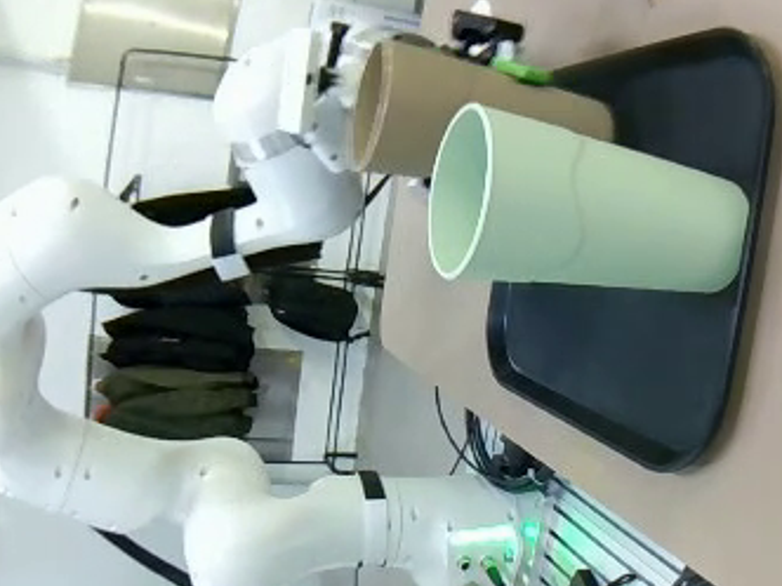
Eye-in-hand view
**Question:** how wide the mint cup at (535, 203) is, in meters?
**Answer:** about 0.073 m

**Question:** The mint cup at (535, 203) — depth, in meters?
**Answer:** about 0.385 m

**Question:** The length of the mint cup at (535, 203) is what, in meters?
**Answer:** about 0.171 m

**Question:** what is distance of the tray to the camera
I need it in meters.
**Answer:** about 0.565 m

